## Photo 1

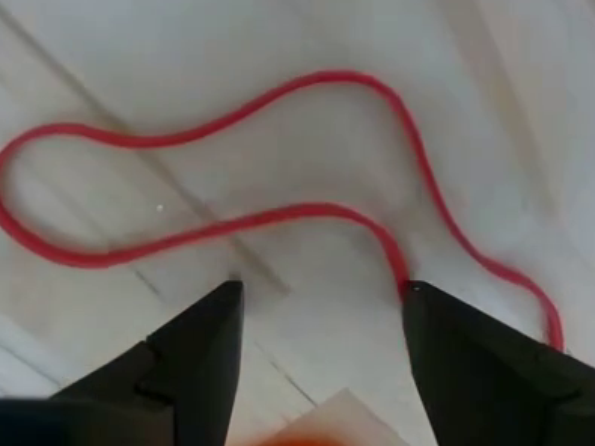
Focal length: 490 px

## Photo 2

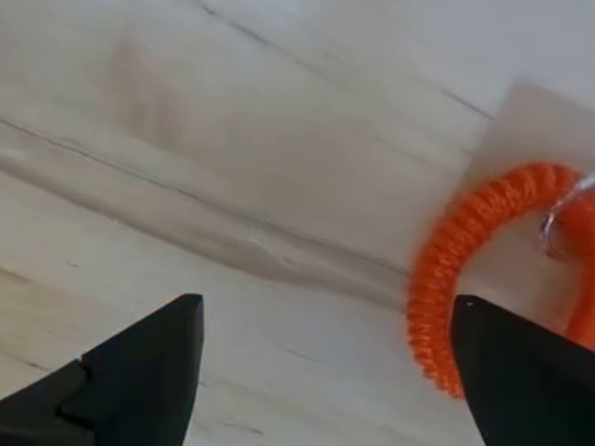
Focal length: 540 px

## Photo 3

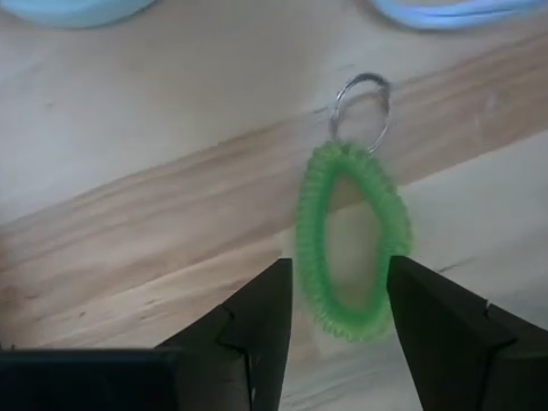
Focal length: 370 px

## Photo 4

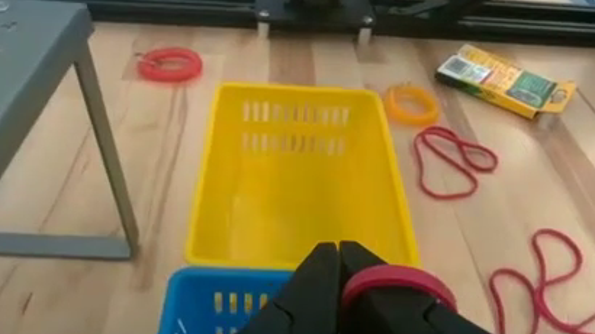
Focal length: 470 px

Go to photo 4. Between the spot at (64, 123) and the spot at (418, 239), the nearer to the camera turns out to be the spot at (418, 239).
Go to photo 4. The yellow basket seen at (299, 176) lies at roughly 35 cm from the camera.
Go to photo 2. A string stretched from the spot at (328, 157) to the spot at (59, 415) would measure 8 cm.
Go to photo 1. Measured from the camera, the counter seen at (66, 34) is 8 cm away.
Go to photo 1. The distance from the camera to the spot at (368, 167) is 10 cm.
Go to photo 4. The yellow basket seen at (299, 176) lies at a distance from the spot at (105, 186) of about 14 cm.
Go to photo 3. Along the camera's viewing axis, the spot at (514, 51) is 11 cm out.
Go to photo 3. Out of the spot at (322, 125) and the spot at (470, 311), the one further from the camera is the spot at (322, 125).
